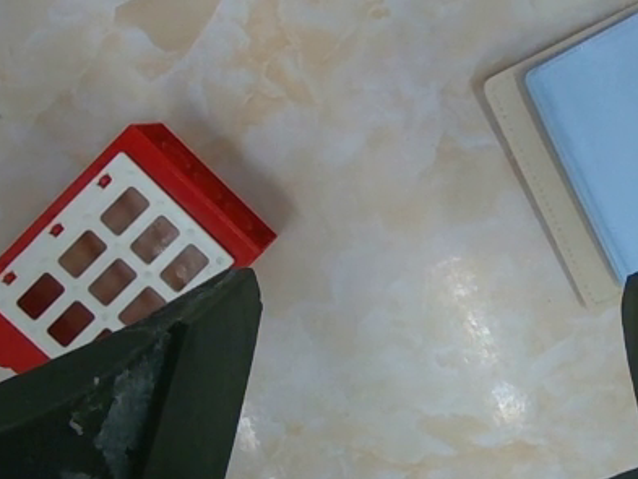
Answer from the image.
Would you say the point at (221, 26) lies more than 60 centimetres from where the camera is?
No
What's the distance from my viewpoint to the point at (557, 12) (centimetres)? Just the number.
25.7
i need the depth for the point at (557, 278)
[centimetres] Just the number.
27.6
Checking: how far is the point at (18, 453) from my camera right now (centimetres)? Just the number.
7.3
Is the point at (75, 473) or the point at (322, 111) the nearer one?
point at (75, 473)
